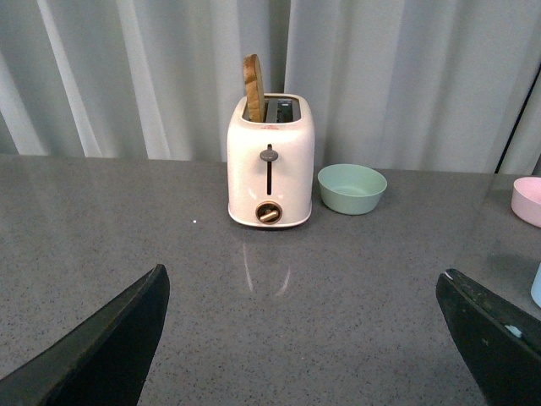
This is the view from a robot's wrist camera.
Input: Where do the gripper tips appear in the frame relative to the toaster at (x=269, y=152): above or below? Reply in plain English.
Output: In the frame, the gripper tips are below the toaster at (x=269, y=152).
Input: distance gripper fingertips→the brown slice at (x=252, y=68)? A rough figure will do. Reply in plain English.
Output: That's about 17 inches.
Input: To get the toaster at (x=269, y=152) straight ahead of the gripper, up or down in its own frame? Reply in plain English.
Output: It's down.
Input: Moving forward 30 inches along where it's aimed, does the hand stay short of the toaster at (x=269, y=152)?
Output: no
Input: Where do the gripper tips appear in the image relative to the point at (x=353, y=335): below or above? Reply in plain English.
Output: The gripper tips appear above the point at (x=353, y=335) in the image.
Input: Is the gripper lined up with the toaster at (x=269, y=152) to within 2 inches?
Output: no
